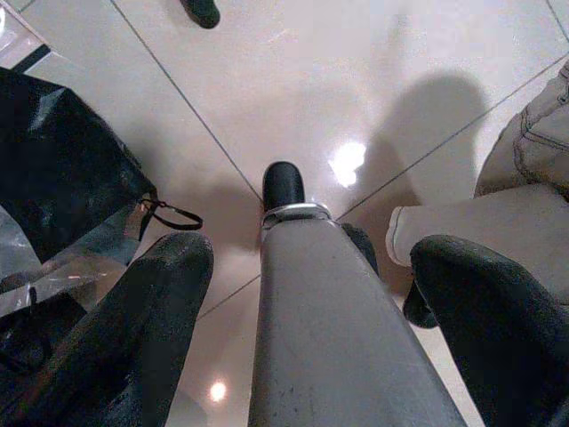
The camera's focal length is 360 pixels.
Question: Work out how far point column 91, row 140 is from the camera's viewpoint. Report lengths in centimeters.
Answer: 47.2 cm

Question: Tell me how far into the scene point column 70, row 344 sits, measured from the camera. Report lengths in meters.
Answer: 0.061 m

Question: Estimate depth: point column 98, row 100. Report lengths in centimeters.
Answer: 59.1 cm

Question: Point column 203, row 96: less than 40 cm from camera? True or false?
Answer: false

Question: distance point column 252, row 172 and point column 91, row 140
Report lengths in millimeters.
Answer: 246 mm

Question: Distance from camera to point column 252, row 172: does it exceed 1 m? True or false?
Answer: false

